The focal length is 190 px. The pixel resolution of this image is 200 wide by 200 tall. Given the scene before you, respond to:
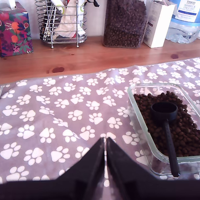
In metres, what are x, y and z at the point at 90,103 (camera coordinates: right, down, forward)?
(-0.021, 0.008, 0.421)

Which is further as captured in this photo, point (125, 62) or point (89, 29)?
point (89, 29)

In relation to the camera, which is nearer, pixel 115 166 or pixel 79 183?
pixel 79 183

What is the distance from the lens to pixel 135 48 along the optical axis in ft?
2.198

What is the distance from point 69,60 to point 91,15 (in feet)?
0.764

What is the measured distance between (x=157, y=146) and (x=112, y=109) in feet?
0.463

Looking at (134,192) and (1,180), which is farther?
(1,180)

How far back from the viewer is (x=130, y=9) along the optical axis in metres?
0.600

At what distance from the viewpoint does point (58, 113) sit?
1.275ft

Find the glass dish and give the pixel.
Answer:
(146, 124)

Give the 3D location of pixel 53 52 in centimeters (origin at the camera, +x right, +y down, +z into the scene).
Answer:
(-14.5, -15.0, 59.5)

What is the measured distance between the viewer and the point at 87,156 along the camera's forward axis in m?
0.101

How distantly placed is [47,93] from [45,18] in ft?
0.977

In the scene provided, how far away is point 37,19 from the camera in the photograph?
632 millimetres

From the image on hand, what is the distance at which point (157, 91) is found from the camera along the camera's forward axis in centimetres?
40.6

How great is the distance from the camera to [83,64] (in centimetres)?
55.3

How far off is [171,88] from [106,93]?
14.4cm

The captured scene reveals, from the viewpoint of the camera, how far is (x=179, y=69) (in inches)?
22.53
